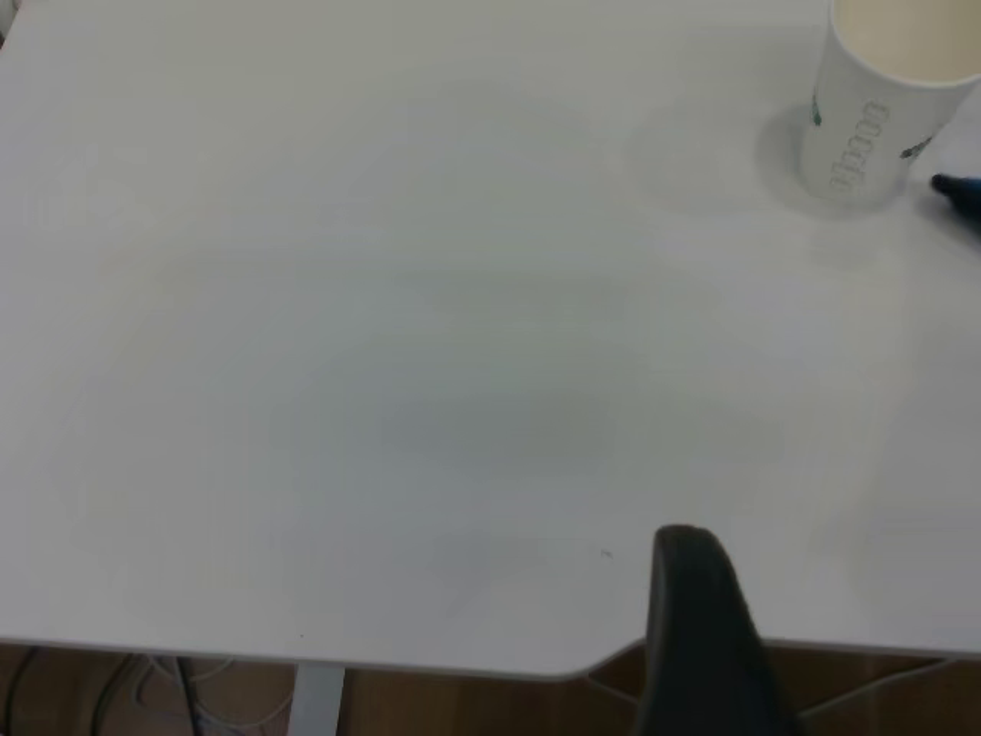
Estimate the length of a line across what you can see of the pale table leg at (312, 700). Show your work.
Physical size ≈ 5.9 cm
Edges: (294, 698), (339, 704)
Size in pixels = √((339 - 294)² + (704 - 698)²) = 45 px
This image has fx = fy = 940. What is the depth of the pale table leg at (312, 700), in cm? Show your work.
Distance = focal length · physical size / size in pixels = 940 · 5.9 / 45 = 123.2 cm
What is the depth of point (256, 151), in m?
0.577
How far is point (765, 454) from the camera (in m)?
0.486
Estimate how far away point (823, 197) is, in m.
0.555
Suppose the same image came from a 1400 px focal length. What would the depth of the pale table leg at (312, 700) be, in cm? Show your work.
Distance = focal length · physical size / size in pixels = 1400 · 5.9 / 45 = 183.6 cm
